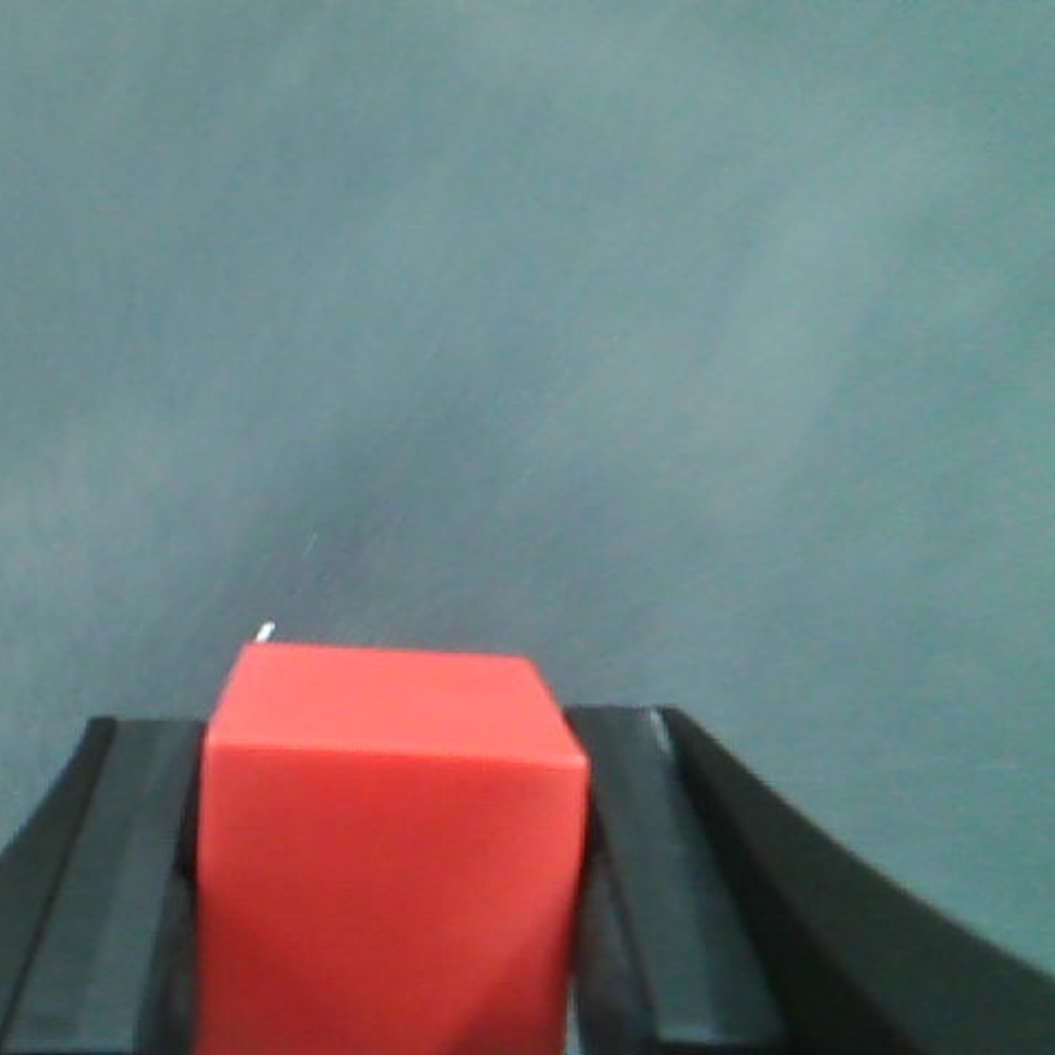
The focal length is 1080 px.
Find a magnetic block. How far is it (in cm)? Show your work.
Location: (394, 796)
Edge pixels: (198, 849), (581, 849)
Size in the image = 581 - 198 = 383 px
Physical size ≈ 3.4 cm
Distance = focal length × physical size / size in the image = 1080 × 3.4 / 383 = 9.6 cm
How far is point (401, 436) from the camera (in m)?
0.395
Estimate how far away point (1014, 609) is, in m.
0.365
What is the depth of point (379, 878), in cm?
9.7
